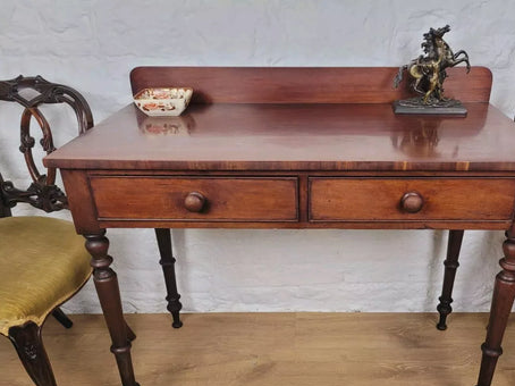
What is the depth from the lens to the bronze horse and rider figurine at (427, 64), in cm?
143.7
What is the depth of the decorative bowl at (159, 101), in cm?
144.0
